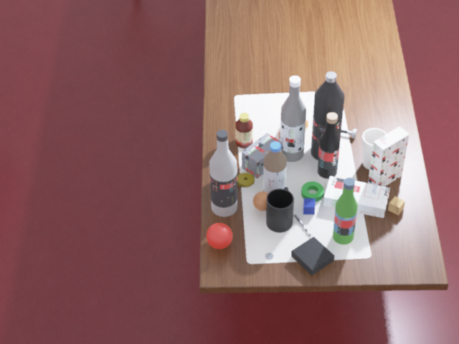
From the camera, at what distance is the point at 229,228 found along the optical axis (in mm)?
2624

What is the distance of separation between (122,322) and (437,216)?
1229 millimetres

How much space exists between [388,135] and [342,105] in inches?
6.17

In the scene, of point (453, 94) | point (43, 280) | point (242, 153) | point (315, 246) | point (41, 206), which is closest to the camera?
point (315, 246)

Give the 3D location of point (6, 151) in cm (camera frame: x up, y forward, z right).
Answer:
(8.2, 377.4, -89.5)

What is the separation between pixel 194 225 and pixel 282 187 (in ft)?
2.709

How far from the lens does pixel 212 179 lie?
2627 millimetres

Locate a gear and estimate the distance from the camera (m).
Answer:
[245, 180], 2.803 m

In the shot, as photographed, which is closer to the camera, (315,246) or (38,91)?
(315,246)

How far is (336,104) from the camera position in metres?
2.694

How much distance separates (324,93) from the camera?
8.812 ft

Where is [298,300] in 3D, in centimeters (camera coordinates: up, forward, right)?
(-44.6, 325.9, 24.0)

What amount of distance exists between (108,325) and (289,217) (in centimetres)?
89.7

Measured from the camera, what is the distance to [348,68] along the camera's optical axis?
3.156 meters

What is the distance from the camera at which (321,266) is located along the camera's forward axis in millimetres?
2575

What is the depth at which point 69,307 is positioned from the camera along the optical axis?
3.255m

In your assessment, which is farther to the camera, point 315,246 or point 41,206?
point 41,206

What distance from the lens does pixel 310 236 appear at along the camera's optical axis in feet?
8.734
